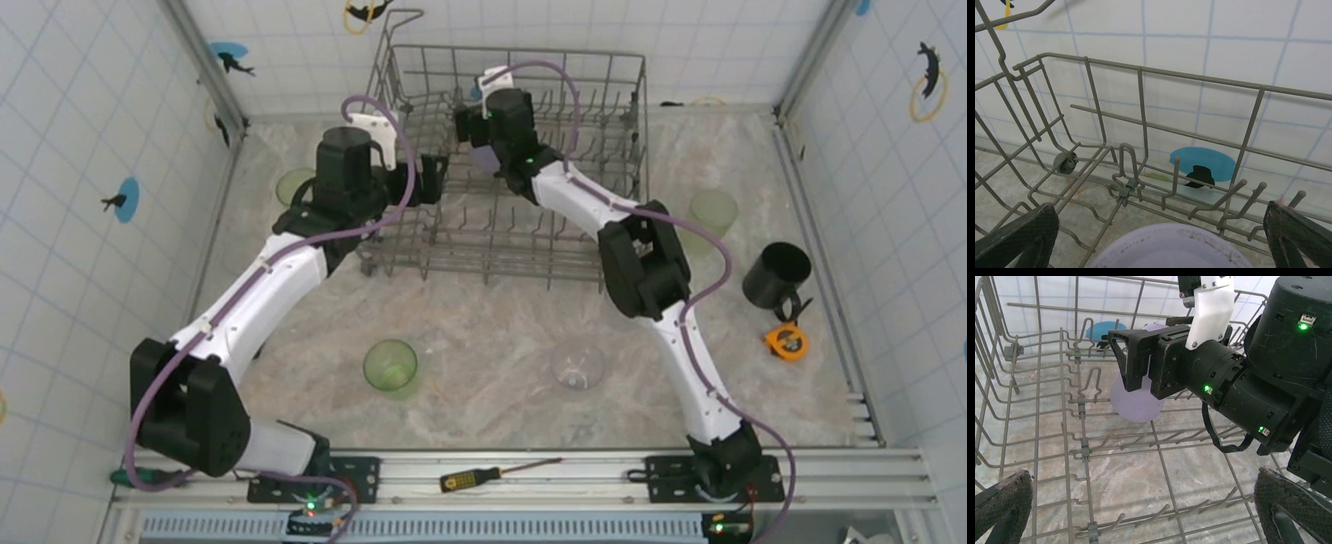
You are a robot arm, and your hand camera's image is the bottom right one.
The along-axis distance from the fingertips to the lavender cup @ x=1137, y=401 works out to 22 cm.
